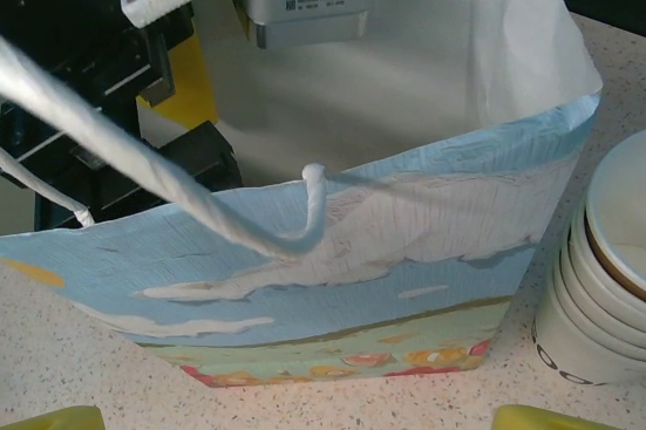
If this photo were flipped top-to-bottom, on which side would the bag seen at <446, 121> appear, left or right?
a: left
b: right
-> b
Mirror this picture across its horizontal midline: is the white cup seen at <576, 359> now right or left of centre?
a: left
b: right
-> b
